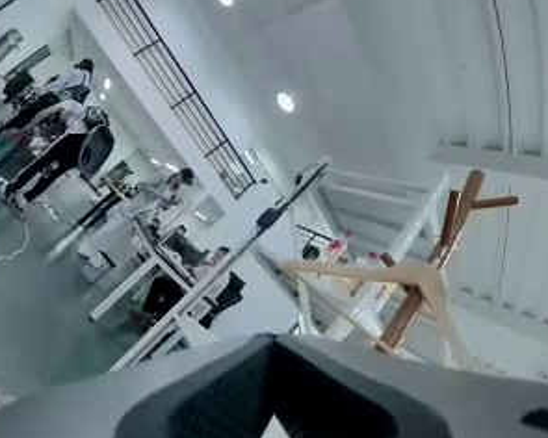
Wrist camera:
1. The spot at (524,158) is how far from the camera (metres)? No need to be exact.
1.3
2. I'd like the distance from the camera to the rack at (452,234). Give it in metres. No need to be exact.
0.4
3. Camera-to-spot at (513,49) range (metres)? No need to be exact.
1.0
